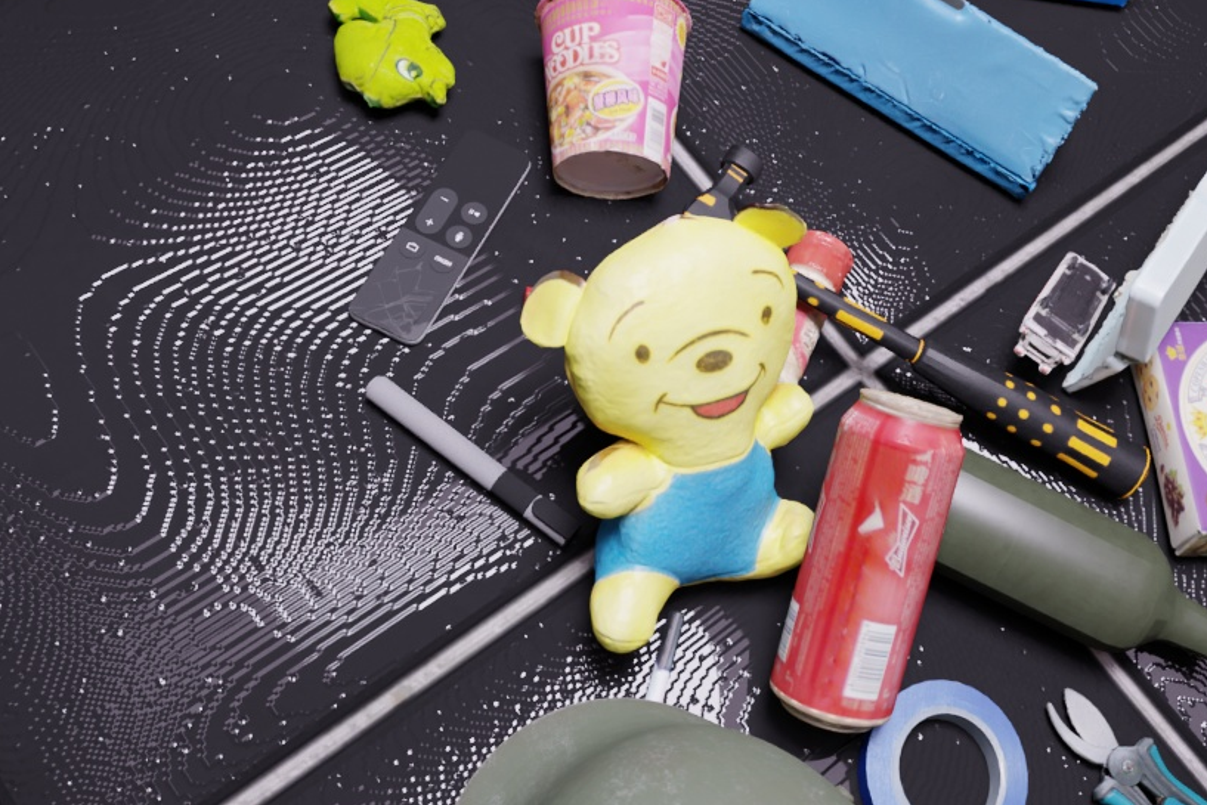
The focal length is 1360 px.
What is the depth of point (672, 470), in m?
0.66
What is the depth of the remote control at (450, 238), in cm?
80.4
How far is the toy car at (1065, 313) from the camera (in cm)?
85.9
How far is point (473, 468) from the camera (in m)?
0.73
